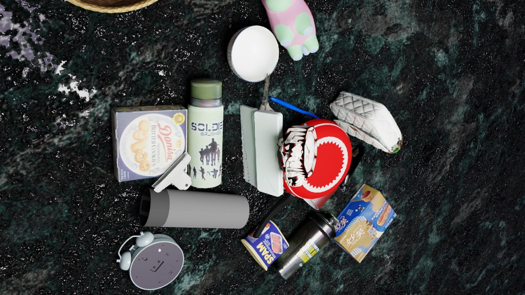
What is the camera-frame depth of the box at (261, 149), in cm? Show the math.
Edge pixels: (267, 102), (271, 195)
Real size parallel to the image plane ≈ 21.4 cm
Size in the image = √((271 − 267)² + (195 − 102)²) = 93 px
Focal length ≈ 380 px
Distance from the camera = focal length × real size ÷ size in the image = 380 × 21.4 ÷ 93 = 87.4 cm
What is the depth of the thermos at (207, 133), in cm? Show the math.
Edge pixels: (205, 78), (205, 188)
Real size parallel to the image plane ≈ 23.9 cm
Size in the image = 188 − 78 = 110 px
Distance from the camera = focal length × real size ÷ size in the image = 380 × 23.9 ÷ 110 = 82.6 cm
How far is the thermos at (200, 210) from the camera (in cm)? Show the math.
Edge pixels: (139, 206), (249, 210)
Real size parallel to the image plane ≈ 24.9 cm
Size in the image = √((249 − 139)² + (210 − 206)²) = 110 px
Distance from the camera = focal length × real size ÷ size in the image = 380 × 24.9 ÷ 110 = 86.0 cm
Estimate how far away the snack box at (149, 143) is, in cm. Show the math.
Edge pixels: (148, 106), (148, 178)
Real size parallel to the image plane ≈ 14.8 cm
Size in the image = 178 − 106 = 72 px
Distance from the camera = focal length × real size ÷ size in the image = 380 × 14.8 ÷ 72 = 78.1 cm
